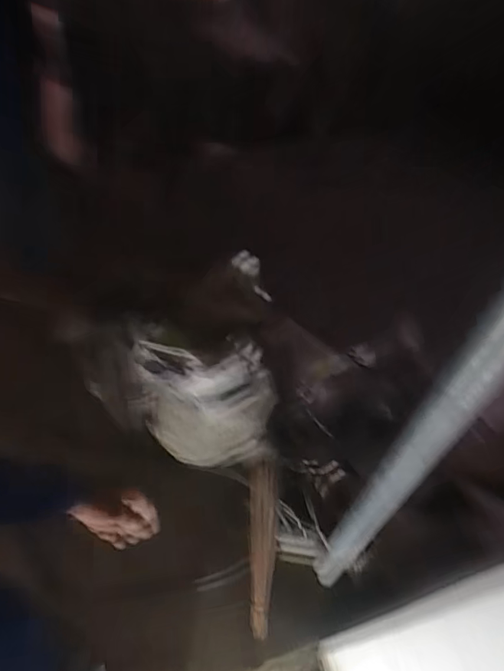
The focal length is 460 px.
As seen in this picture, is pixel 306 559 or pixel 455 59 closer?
pixel 455 59

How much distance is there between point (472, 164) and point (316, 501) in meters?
1.162

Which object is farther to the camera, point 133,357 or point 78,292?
point 78,292

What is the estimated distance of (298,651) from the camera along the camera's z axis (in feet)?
3.782

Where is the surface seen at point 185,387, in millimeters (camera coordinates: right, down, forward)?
(-165, 128, 1135)

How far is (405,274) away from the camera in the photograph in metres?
1.840

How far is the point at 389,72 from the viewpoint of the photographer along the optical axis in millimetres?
1179

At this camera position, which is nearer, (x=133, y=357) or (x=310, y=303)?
(x=133, y=357)

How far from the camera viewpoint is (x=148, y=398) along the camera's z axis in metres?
1.406

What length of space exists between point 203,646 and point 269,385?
26.82 inches

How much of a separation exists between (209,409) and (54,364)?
84.9 cm

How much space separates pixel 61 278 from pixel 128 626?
107.4 centimetres

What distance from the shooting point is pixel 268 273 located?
1.866 meters

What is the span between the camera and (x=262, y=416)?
134.5 cm

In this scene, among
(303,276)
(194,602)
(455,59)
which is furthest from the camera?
(303,276)

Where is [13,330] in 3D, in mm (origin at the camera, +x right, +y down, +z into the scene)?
(-860, -18, 1645)

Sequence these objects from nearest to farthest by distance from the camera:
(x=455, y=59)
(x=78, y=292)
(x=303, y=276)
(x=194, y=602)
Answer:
1. (x=455, y=59)
2. (x=194, y=602)
3. (x=78, y=292)
4. (x=303, y=276)

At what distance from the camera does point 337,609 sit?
46.06 inches

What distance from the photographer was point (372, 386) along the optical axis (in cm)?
138.7

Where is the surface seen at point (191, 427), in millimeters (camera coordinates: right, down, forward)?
(-165, 251, 1247)

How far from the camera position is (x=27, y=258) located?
1508 mm

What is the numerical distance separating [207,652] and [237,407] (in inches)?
24.10

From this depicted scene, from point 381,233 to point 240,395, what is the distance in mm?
929
